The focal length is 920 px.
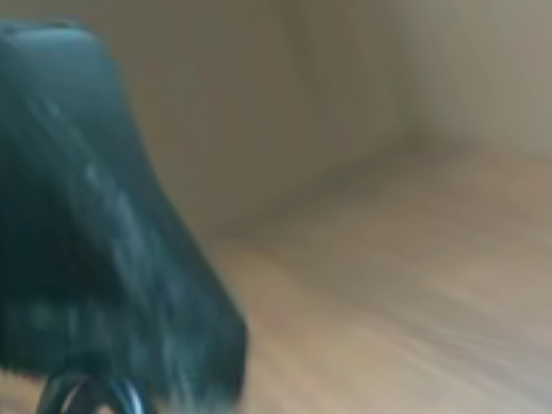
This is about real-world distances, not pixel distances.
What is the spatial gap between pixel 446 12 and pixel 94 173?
2.950 ft

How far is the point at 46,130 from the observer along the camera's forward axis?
147mm

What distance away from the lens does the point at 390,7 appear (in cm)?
107.6

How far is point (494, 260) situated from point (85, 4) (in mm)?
476

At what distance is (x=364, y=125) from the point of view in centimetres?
110.8

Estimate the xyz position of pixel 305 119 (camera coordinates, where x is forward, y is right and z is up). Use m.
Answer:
(1.077, 0.029, 0.098)

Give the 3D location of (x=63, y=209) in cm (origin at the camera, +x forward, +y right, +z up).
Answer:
(15.1, -3.6, 0.0)

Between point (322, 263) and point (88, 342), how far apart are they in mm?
779

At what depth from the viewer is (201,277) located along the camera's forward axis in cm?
12.6

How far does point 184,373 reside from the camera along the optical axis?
126mm

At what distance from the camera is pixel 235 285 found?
3.109 ft

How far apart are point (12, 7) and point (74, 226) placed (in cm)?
82.6

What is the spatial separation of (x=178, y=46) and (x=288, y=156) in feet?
0.605

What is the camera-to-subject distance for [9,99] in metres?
0.158

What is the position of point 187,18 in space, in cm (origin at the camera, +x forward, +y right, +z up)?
(99.1, -9.9, 19.9)

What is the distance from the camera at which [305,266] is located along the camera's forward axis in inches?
36.80

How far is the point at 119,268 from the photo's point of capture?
0.136 metres
